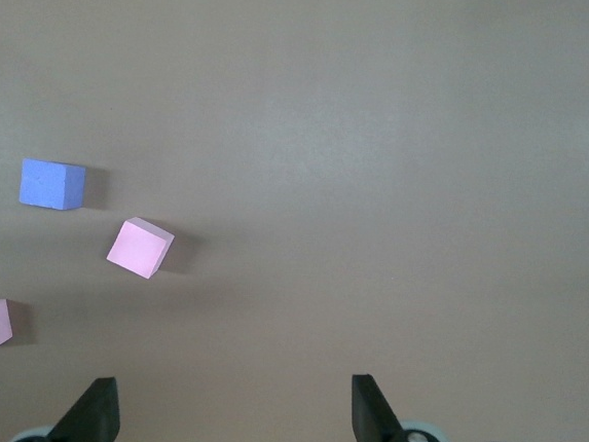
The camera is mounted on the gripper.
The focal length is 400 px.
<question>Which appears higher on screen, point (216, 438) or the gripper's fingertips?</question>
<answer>The gripper's fingertips are higher in the photo.</answer>
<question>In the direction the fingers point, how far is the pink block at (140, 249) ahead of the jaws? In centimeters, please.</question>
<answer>The fingertips would draw level with the pink block at (140, 249) after a forward move of 36.7 centimeters.</answer>
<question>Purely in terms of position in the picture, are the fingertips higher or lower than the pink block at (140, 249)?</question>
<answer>The fingertips are lower in the picture.</answer>
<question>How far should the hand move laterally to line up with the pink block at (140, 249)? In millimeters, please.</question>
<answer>Compared with the fingertips, the pink block at (140, 249) sits off to the side by 148 millimeters to the left.</answer>
